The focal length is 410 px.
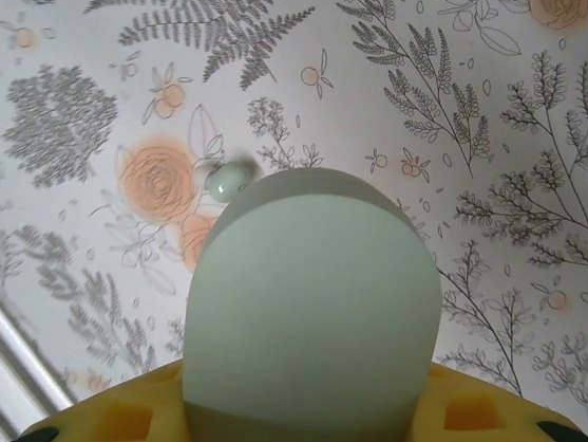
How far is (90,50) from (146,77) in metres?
0.031

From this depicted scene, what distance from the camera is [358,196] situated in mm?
59

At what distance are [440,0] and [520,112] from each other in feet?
0.207

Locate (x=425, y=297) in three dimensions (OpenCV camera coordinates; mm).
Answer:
(20, 11, 61)

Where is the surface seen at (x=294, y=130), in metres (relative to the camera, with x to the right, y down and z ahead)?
(0.000, -0.043, 0.198)

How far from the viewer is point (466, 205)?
0.197 m

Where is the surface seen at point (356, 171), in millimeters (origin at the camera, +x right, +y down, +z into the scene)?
(30, -24, 199)

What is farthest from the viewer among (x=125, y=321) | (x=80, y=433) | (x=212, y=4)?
(x=125, y=321)

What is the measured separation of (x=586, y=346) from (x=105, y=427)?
0.223 metres

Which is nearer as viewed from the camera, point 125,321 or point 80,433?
point 80,433

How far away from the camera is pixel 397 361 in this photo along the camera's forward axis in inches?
2.52

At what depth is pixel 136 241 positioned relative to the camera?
21.2cm

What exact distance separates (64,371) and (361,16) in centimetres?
24.0

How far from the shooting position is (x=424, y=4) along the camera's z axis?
18.7 centimetres

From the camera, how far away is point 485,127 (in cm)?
19.2

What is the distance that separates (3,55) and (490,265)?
10.39 inches

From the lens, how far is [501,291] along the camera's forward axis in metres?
0.201

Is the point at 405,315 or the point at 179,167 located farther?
the point at 179,167

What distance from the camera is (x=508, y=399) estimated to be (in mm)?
69

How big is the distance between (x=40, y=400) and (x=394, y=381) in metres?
0.239

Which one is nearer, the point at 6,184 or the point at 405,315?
the point at 405,315

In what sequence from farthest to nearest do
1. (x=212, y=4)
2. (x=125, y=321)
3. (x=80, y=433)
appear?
(x=125, y=321) > (x=212, y=4) > (x=80, y=433)

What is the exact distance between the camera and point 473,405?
68 millimetres
